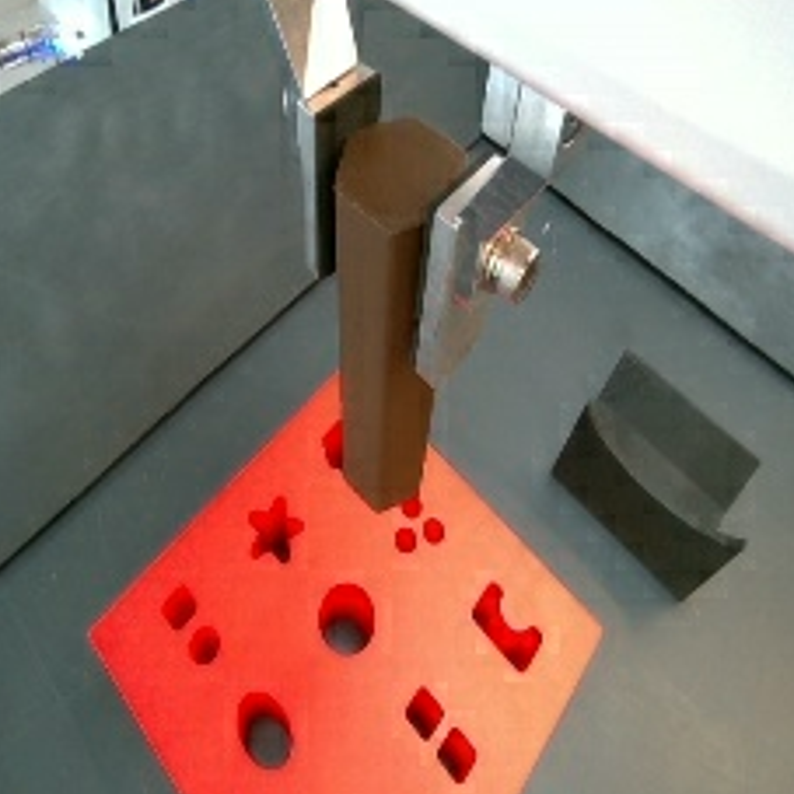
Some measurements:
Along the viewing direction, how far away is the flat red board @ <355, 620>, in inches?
15.3in
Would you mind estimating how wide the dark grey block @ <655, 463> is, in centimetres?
14.8cm
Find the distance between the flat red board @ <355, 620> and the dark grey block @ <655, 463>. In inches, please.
10.7in
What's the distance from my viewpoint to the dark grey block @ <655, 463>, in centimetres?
45.6cm
